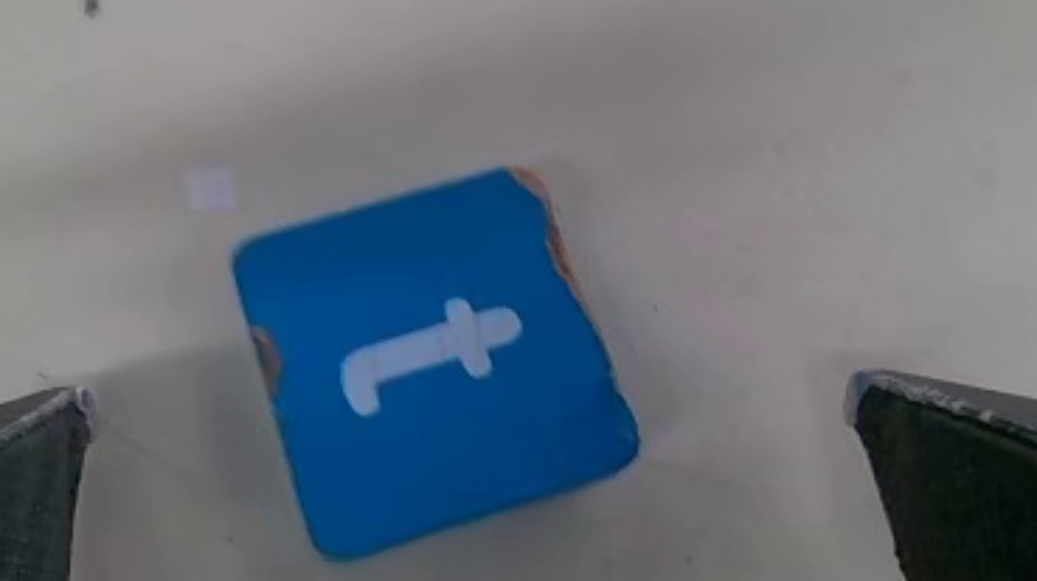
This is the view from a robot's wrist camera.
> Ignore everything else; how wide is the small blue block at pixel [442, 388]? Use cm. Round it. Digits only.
3
